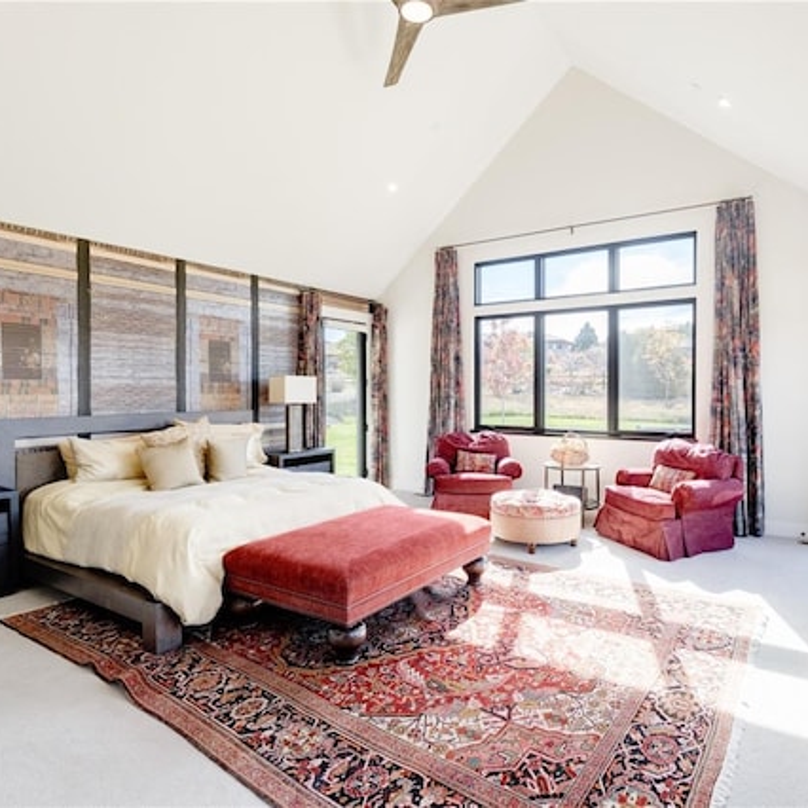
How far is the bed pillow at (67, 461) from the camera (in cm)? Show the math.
Endpoints: (65, 437), (70, 479)
Real size ≈ 32.8 cm
Size in pixels = √((70 - 65)² + (479 - 437)²) = 42 px
Focal length ≈ 530 px
Depth = focal length × real size / size in pixels = 530 × 32.8 / 42 = 413.9 cm
